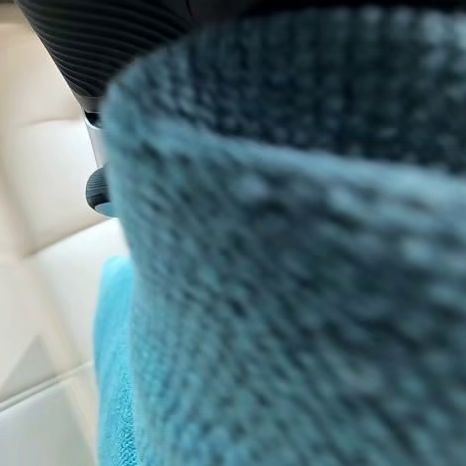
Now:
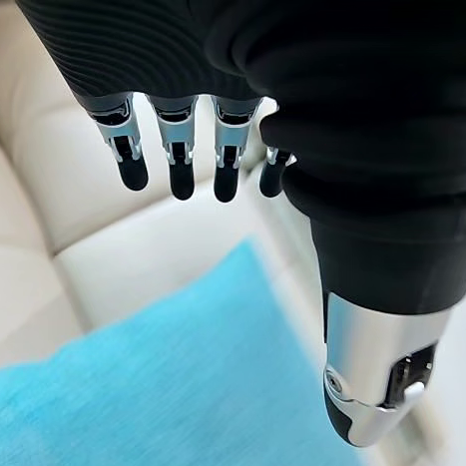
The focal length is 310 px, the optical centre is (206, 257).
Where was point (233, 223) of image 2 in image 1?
hidden
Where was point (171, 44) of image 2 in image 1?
on the gripper
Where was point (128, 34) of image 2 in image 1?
on the gripper
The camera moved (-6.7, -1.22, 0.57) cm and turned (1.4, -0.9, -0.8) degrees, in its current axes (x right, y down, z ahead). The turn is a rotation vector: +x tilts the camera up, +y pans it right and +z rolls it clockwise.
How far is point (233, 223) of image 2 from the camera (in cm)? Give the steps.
Match in image 1: hidden, so can't triangulate
Estimated depth ≈ 50.0 cm
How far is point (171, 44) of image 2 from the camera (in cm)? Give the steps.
Match in image 1: it moves with the camera, so can't triangulate
Estimated depth ≈ 6.9 cm
